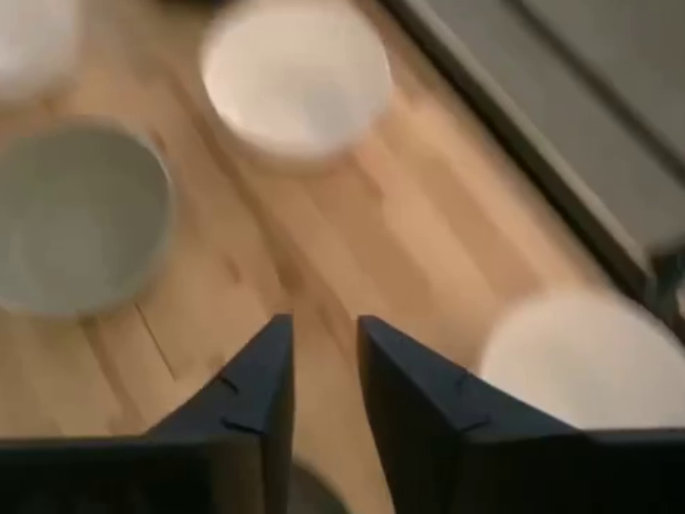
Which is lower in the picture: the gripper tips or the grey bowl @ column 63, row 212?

the gripper tips

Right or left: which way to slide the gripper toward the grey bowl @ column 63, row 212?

left

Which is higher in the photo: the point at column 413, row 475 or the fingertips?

the fingertips

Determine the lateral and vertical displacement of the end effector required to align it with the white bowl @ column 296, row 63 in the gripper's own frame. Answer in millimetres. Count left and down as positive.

7, -72

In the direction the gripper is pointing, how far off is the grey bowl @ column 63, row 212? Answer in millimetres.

278

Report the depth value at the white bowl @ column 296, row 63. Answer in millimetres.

460

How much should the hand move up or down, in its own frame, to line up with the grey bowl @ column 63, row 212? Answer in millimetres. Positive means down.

46

